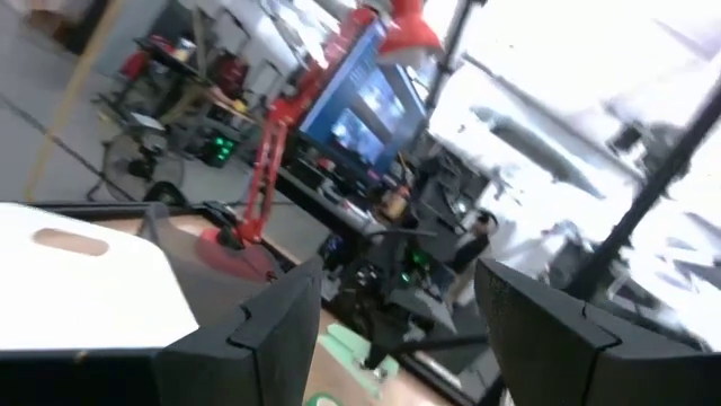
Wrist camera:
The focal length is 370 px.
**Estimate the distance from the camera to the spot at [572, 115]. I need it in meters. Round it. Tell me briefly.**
I'd say 4.7m.

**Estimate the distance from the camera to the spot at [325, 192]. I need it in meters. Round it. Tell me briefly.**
I'd say 1.2m.

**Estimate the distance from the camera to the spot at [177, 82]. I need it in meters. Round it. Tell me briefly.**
I'd say 4.5m.

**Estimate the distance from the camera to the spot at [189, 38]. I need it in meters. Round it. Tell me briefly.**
I'd say 4.3m.

